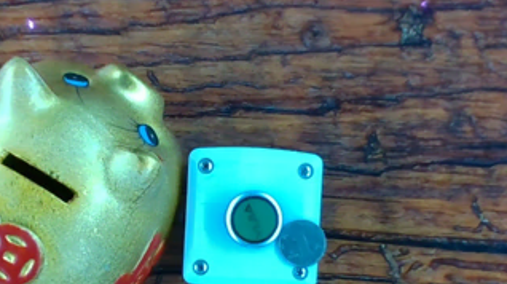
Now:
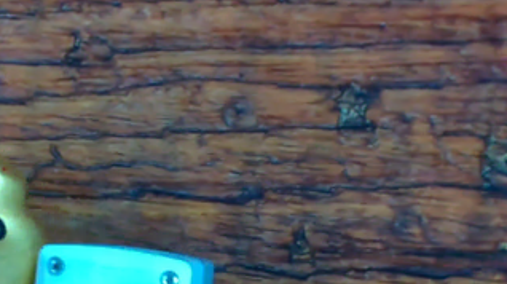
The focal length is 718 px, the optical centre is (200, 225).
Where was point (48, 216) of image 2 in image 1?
hidden
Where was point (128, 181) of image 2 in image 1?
[220, 99]
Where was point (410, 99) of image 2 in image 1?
[458, 19]
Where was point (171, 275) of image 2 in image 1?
[306, 166]
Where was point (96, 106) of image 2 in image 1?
[187, 33]
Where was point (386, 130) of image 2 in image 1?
[440, 45]
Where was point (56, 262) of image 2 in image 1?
[206, 162]
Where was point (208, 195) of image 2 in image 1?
[292, 108]
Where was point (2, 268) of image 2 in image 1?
[166, 169]
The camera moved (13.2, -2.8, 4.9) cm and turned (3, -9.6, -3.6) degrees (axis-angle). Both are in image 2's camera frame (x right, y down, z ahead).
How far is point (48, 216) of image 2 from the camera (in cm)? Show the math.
Match in image 1: hidden, so can't triangulate
Depth by eye ≈ 40.1 cm
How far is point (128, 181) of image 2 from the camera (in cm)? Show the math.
Match in image 1: (220, 99)
Lens distortion: small
Without the rotation = (220, 99) rotated by (-3, 9.6, 3.6) degrees = (348, 141)
Parallax in x = 348 - 128 = 220 px
Pixels from centre = 348 - 200 = 148 px
Depth = (focal length × move right - pixels from centre × move ahead) / parallax = (718 × 13.2 - 148 × 4.9) / 220 = (9477.6 - 725.2) / 220 = 8752.4 / 220 = 39.8 cm
